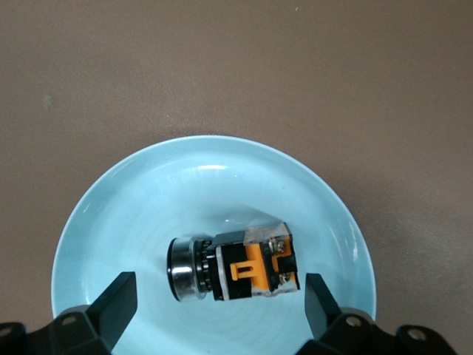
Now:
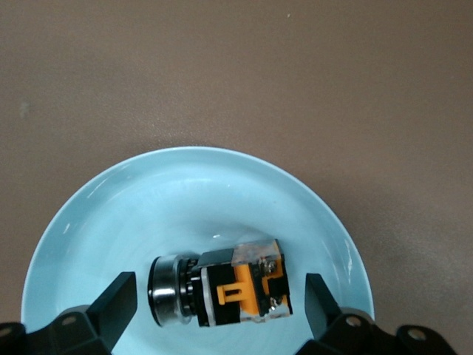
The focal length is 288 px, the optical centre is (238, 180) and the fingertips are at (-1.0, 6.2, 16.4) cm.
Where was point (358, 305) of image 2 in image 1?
[361, 285]
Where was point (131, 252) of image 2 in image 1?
[148, 235]
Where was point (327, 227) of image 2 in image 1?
[332, 212]
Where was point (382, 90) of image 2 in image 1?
[386, 80]
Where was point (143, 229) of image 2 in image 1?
[159, 213]
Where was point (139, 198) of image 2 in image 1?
[155, 185]
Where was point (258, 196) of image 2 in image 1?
[267, 182]
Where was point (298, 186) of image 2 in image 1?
[305, 172]
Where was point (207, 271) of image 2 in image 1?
[221, 250]
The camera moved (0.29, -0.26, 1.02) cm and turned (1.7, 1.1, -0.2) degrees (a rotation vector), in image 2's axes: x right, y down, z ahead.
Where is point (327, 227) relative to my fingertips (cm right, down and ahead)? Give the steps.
In image 1: (332, 212)
Lens distortion: small
Without the rotation = (332, 212) rotated by (-1.7, -1.1, 0.2) degrees = (326, 221)
Parallax in y = 221 - 227 = -6 px, too small to triangulate
Depth by eye ≈ 14.8 cm
Right of the camera = (x - centre x) * depth / focal length = (327 - 238) * 14.8 / 288 = 4.6 cm
Down from the camera = (y - centre y) * depth / focal length = (227 - 180) * 14.8 / 288 = 2.4 cm
From the fingertips = (right, down, depth) - fingertips = (4.6, 2.4, 14.8) - (-1.0, 6.2, 16.4) = (5.6, -3.8, -1.6) cm
Would closing now pinch that exact spot? no
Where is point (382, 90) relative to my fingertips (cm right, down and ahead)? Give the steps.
In image 1: (386, 80)
Lens distortion: small
Without the rotation = (386, 80) rotated by (-1.7, -1.1, 0.2) degrees = (378, 91)
Parallax in x = 378 - 382 = -4 px, too small to triangulate
Depth by eye ≈ 16.0 cm
Right of the camera = (x - centre x) * depth / focal length = (382 - 238) * 16.0 / 288 = 8.0 cm
Down from the camera = (y - centre y) * depth / focal length = (90 - 180) * 16.0 / 288 = -5.0 cm
From the fingertips = (right, down, depth) - fingertips = (8.0, -5.0, 16.0) - (-1.0, 6.2, 16.4) = (9.0, -11.2, -0.4) cm
Would closing now pinch that exact spot? no
